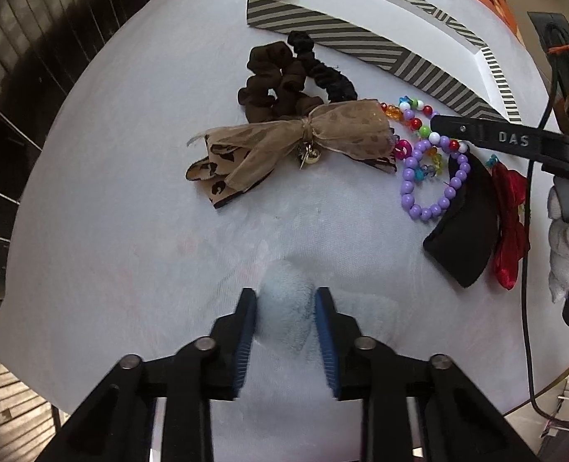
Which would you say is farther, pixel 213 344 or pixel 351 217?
pixel 351 217

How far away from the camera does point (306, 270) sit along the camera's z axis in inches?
5.87

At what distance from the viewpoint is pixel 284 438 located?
0.124 m

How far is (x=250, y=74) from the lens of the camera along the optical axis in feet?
0.566

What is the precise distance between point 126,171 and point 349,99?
16.8cm

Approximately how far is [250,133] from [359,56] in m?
0.159

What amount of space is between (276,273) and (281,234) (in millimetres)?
28

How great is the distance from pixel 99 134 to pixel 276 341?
0.615ft

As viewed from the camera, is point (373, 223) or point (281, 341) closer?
point (281, 341)

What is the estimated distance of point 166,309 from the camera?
131 millimetres

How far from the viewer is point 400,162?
0.580 feet

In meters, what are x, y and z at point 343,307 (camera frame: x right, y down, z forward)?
(0.032, 0.042, 0.132)

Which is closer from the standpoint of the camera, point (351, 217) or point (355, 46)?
point (351, 217)

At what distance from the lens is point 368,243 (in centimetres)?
15.9

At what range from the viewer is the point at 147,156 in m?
0.147

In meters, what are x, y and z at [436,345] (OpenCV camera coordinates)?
(0.114, 0.086, 0.152)

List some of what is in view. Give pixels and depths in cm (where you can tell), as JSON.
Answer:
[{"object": "black scrunchie", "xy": [328, 72], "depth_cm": 14.4}, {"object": "purple bead bracelet", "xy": [431, 183]}, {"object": "brown scrunchie", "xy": [274, 84], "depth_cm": 14.1}, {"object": "red bow", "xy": [508, 221]}, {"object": "sheer leopard bow", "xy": [286, 146], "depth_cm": 13.5}, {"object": "round white table", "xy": [120, 200], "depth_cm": 13.9}]

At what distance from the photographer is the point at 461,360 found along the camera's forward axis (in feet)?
0.503
